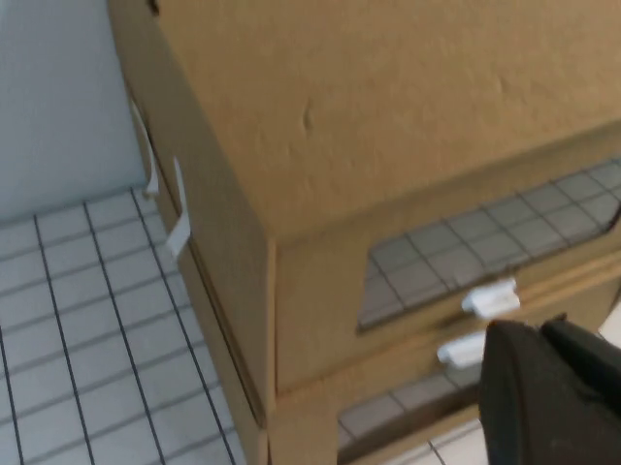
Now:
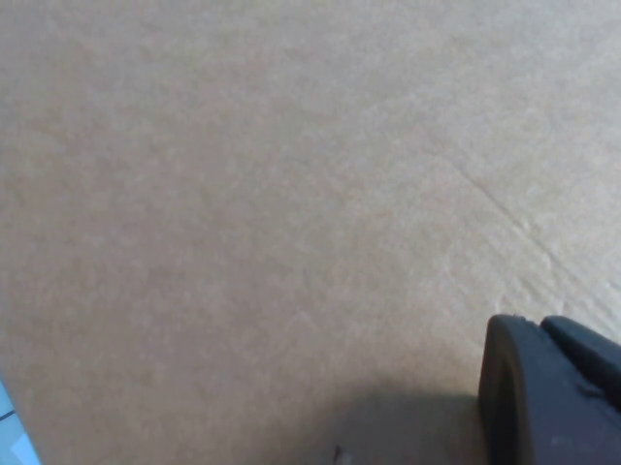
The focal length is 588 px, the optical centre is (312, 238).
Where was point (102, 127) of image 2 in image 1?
out of view
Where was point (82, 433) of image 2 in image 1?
[215, 47]
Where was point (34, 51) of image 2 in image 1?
out of view
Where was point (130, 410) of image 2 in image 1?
[232, 43]
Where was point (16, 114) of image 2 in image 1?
out of view
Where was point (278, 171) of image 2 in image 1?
out of view
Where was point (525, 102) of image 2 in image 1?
out of view
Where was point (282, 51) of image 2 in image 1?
out of view
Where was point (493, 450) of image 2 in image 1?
on the gripper
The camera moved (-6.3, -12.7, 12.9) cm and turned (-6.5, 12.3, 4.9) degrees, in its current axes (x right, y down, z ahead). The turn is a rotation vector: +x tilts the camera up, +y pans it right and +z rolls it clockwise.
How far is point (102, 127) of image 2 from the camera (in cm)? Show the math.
Match in image 1: out of view, so can't triangulate
Estimated depth: about 11.7 cm
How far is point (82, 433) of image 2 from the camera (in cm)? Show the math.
Match in image 1: (215, 47)
Lens distortion: small
With the camera's turn undone = (215, 47) rotated by (6.5, -12.3, -4.9) degrees = (49, -30)
Shift in y = -30 - 433 = -463 px
Pixels from centre = -30 - 238 = -268 px
Depth = (focal length * move down - pixels from centre * move ahead) / shift = (588 * (-12.7) - (-268) * 12.9) / (-463) = (-7467.6 - (-3457.2)) / (-463) = -4010.4 / (-463) = 8.7 cm
